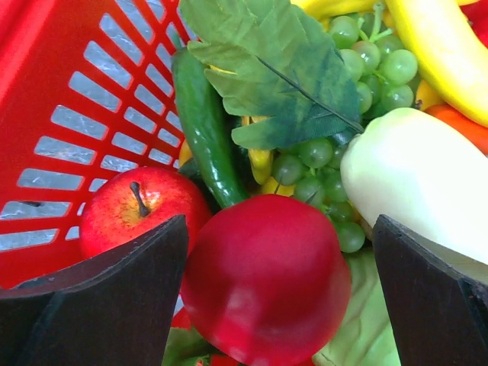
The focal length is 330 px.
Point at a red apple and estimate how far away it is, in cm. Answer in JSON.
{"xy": [140, 210], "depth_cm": 17.9}
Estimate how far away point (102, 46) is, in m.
0.155
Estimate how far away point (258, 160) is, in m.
0.162
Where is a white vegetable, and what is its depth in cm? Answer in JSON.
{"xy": [435, 183], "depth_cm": 14.6}
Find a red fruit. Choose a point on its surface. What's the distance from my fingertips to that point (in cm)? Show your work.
Where the fingertips would meet: pixel (280, 221), depth ≈ 15.0 cm
Red fruit: pixel (267, 281), depth ≈ 12.3 cm
Ahead = object depth - fingertip depth = 12.3 - 15.0 = -2.7 cm
Right of the fingertips ≈ -0.5 cm
Down from the fingertips ≈ 2.0 cm
Distance = sqrt(ahead^2 + right^2 + down^2) = sqrt((-2.7)^2 + (-0.5)^2 + 2.0^2) = 3.4 cm
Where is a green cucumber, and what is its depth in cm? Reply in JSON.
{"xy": [203, 129], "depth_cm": 19.7}
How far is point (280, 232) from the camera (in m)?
0.133
